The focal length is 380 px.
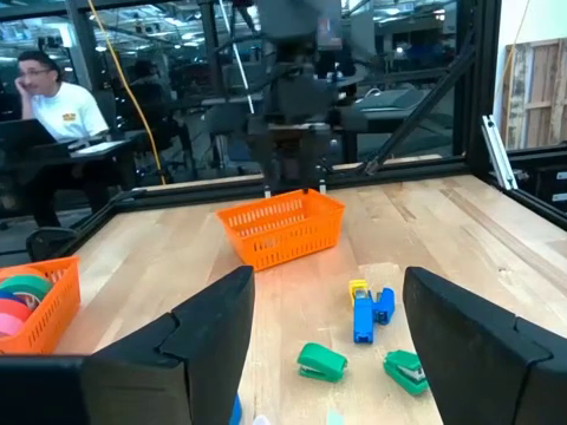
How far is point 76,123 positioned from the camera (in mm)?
2171

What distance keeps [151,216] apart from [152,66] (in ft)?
8.494

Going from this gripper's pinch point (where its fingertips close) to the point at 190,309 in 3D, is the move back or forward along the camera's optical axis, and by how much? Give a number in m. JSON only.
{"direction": "back", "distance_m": 0.033}

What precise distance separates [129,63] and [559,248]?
3.147 m

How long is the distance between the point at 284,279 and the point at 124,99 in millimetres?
2650

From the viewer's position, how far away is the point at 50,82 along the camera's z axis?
2.053 m

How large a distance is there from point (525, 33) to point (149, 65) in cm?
287.4

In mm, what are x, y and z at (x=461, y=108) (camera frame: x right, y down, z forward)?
(353, -207, 749)

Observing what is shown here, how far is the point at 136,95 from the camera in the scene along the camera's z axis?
292.5 cm

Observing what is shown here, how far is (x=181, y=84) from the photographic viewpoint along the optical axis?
2971 mm

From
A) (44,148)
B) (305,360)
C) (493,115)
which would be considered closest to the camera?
(305,360)

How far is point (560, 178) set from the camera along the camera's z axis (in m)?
0.752

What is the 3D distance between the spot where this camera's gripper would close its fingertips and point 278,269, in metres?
0.393

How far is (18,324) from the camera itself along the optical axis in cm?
35.7

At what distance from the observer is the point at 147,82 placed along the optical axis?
9.698ft

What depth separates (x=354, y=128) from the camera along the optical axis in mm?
459

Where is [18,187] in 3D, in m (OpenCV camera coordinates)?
(-1.388, -0.132, 2.021)

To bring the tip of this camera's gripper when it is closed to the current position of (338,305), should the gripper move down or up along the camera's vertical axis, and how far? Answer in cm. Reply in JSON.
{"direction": "down", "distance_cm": 8.0}

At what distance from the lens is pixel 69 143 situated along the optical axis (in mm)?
2029

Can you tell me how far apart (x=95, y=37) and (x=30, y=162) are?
1.382 metres

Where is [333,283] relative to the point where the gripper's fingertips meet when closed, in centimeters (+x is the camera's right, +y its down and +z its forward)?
(4.7, 6.5, 34.3)

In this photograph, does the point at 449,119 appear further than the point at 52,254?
Yes

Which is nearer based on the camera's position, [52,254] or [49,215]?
[52,254]

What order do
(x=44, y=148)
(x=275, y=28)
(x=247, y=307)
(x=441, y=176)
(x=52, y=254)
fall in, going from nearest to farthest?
(x=247, y=307) → (x=275, y=28) → (x=52, y=254) → (x=441, y=176) → (x=44, y=148)

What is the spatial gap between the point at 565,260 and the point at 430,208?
219 millimetres

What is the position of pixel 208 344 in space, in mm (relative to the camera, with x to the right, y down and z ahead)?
(-13, 23, 67)

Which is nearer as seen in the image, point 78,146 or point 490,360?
point 490,360
